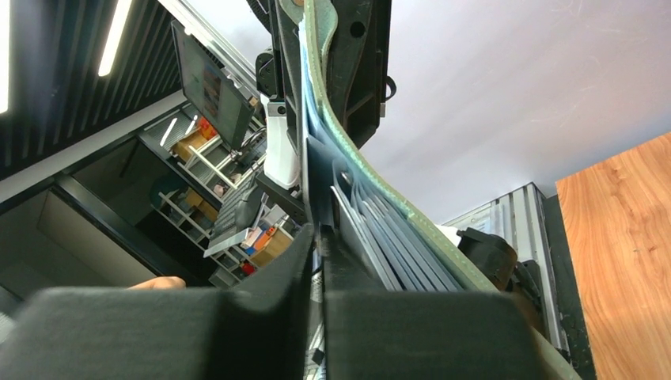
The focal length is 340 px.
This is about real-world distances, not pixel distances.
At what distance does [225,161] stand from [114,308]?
4687 millimetres

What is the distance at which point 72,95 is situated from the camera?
3.013m

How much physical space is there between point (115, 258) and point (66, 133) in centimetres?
145.4

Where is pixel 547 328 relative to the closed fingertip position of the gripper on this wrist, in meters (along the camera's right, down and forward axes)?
(0.276, 0.158, 0.276)

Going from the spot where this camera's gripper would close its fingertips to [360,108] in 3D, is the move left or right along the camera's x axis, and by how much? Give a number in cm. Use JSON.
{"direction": "right", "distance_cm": 2.3}

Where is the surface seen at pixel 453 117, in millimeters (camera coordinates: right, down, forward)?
(233, -136, 656)

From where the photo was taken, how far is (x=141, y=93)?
156.99 inches

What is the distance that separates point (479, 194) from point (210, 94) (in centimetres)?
60.6

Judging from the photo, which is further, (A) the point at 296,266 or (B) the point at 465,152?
(B) the point at 465,152

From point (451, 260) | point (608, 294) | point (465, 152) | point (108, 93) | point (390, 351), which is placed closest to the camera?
point (390, 351)

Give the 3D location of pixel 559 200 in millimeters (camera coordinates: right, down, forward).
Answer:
(389, 22, 577)

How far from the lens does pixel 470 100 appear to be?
625 millimetres

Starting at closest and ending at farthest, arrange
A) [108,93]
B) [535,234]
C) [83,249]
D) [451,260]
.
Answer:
[451,260] → [535,234] → [108,93] → [83,249]

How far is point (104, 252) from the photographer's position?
385.4 cm

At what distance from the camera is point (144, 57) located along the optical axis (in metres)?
3.538

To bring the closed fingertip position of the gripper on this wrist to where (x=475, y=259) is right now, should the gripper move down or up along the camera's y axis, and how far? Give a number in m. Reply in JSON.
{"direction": "down", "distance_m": 0.067}

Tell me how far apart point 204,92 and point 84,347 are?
781 mm

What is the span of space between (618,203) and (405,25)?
17.03 inches

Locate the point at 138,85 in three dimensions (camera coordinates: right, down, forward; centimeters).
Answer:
(-219.8, -116.8, 383.8)

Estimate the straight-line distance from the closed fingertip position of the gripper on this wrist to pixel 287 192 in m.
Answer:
0.360

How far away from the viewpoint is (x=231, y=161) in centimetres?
459.5

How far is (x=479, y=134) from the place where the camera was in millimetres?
656

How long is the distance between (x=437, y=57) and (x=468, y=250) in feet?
1.182

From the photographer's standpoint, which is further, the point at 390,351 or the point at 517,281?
the point at 517,281

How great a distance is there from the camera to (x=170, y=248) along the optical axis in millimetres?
4433

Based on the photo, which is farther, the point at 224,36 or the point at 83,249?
the point at 83,249

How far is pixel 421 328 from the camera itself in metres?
0.031
